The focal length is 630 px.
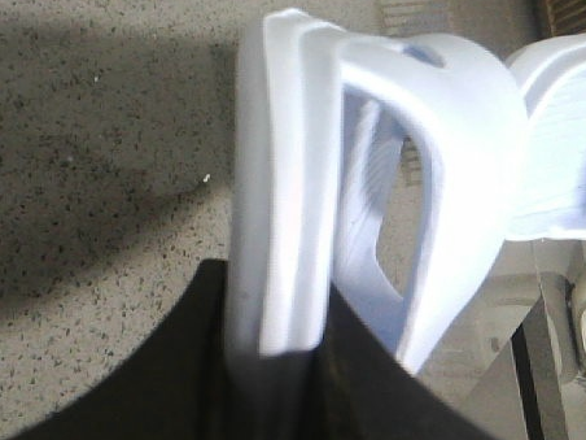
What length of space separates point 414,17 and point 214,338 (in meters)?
0.685

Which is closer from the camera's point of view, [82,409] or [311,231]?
[82,409]

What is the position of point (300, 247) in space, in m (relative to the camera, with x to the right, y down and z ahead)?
(0.001, 0.004, 0.097)

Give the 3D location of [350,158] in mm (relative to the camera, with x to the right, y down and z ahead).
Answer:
(16, -17, 175)

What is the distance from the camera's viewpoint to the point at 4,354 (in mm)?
231

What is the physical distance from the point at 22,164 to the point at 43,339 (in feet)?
0.222

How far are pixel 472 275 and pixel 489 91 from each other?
0.047m

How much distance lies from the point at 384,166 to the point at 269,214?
91mm

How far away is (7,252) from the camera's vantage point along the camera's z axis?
23.5 centimetres

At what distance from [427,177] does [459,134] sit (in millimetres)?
12

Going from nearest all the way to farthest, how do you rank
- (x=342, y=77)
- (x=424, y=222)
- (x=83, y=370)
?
(x=342, y=77)
(x=424, y=222)
(x=83, y=370)

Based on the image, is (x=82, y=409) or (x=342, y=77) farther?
(x=342, y=77)

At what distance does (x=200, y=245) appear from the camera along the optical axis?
334 millimetres

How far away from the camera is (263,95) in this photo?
0.339ft

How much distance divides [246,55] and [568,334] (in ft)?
4.355

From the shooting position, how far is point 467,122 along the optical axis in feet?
0.473

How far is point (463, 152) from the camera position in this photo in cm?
14.1

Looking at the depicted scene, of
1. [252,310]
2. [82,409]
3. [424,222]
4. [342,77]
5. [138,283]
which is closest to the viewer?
[82,409]

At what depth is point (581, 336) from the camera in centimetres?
131.8

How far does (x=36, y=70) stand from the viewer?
25.4cm

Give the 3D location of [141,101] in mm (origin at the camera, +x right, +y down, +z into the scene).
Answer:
(-74, -58, 307)

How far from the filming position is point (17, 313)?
0.776 ft

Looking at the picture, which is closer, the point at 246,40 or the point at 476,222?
the point at 246,40
